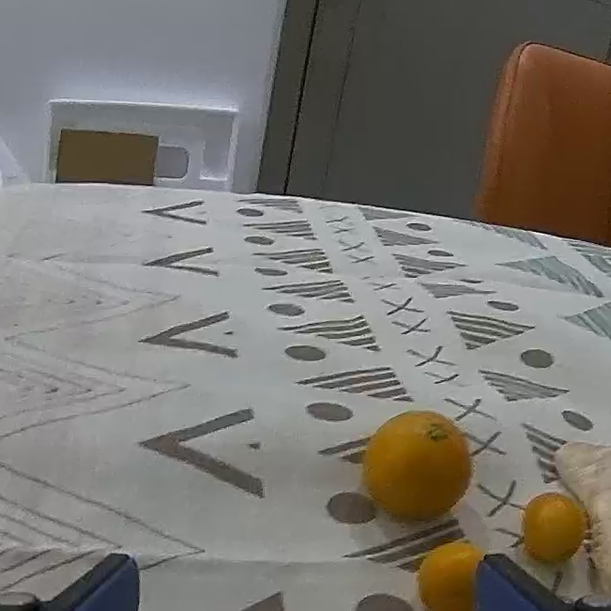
Hey, quick question: would the larger orange @ 414,470 be too wide for the gripper if the fingers open to 2 cm? Return JSON.
Answer: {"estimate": true}
In which direction, left or right, would the larger orange @ 414,470 need to slide to be horizontally centred in this wrist-camera image? Return JSON.
Answer: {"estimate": "left"}
